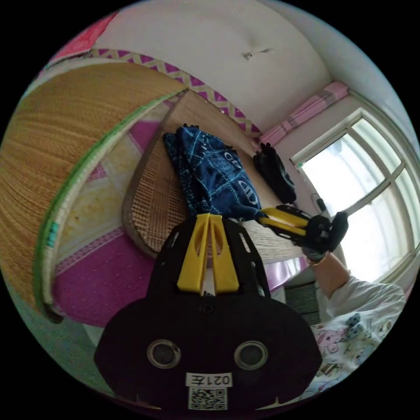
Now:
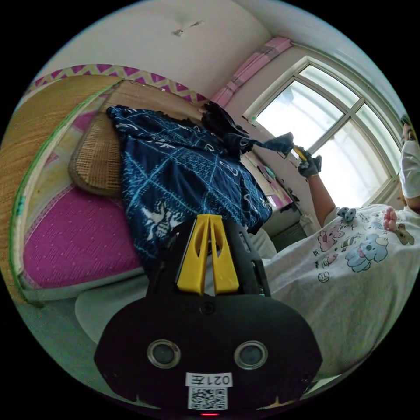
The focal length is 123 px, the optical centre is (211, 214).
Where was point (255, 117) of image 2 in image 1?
[302, 164]
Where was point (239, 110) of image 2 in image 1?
[289, 153]
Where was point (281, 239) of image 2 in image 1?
[291, 293]
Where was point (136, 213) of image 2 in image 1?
hidden
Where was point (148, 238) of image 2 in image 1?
hidden
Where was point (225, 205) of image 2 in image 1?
hidden
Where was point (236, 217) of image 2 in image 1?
hidden
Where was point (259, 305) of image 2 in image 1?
on the gripper
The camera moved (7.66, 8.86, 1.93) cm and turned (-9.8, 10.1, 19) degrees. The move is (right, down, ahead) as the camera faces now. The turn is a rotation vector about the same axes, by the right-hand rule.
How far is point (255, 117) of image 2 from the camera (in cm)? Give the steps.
In image 1: (302, 164)
Lens distortion: too large to triangulate
Depth by eye ≈ 136.8 cm
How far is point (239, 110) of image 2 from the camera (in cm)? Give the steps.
In image 1: (289, 153)
Lens distortion: too large to triangulate
Depth by eye ≈ 140.6 cm
